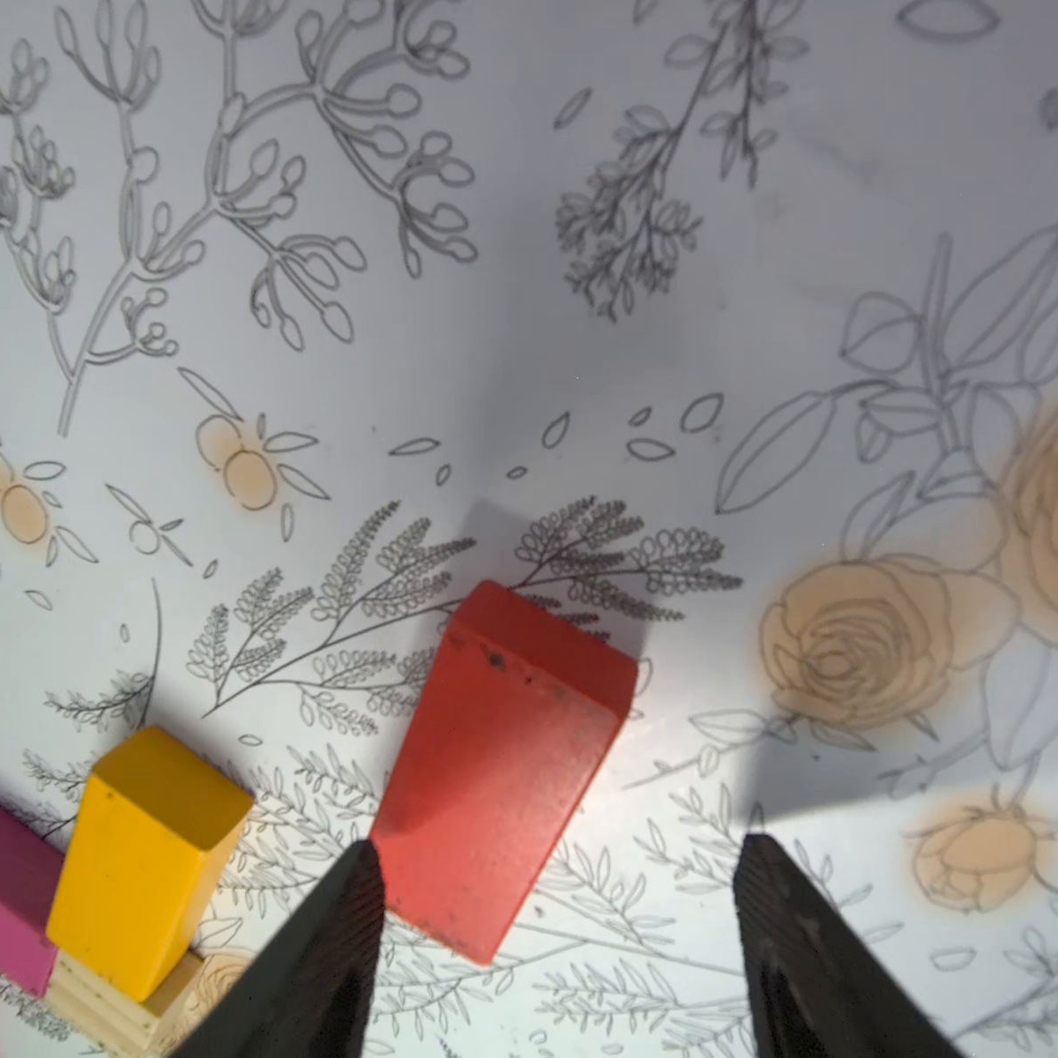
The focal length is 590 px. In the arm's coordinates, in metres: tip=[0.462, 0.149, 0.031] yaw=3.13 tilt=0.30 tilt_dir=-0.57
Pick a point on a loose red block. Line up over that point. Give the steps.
Loose red block: pixel (505, 761)
Where the gripper would land: (558, 870)
Offset right in the image ≈ -0.008 m
Offset up in the image ≈ 0.018 m
Image right, in the arm's axes = (cos(yaw), sin(yaw)) = (cos(3.13), sin(3.13)) = (-1.000, 0.012)
Image up, in the arm's axes = (-sin(yaw), cos(yaw)) = (-0.012, -1.000)
Move = offset right × image right + offset up × image up = -0.008 × (-1.000, 0.012) + 0.018 × (-0.012, -1.000) = (0.008, -0.018) m
Goal = tip + move = (0.462, 0.149) + (0.008, -0.018) = (0.470, 0.131) m
Distance to move = √(0.008² + (-0.018)²) = 0.01970 m
Already lined up (within 0.02 m)? 0.01970 < 0.02, so yes
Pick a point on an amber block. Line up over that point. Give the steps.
Amber block: pixel (144, 852)
Where the gripper would land: (558, 870)
Offset right in the image ≈ -0.087 m
Offset up in the image ≈ -0.018 m (measured parallel to the ground, though from here the point appears above the landing spot)
Image right, in the arm's axes = (cos(yaw), sin(yaw)) = (cos(3.13), sin(3.13)) = (-1.000, 0.012)
Image up, in the arm's axes = (-sin(yaw), cos(yaw)) = (-0.012, -1.000)
Move = offset right × image right + offset up × image up = -0.087 × (-1.000, 0.012) + (-0.018) × (-0.012, -1.000) = (0.087, 0.017) m
Goal = tip + move = (0.462, 0.149) + (0.087, 0.017) = (0.549, 0.166) m
Distance to move = √(0.087² + 0.017²) = 0.089 m
Already lined up (within 0.02 m)? 0.089 ≥ 0.02, so no
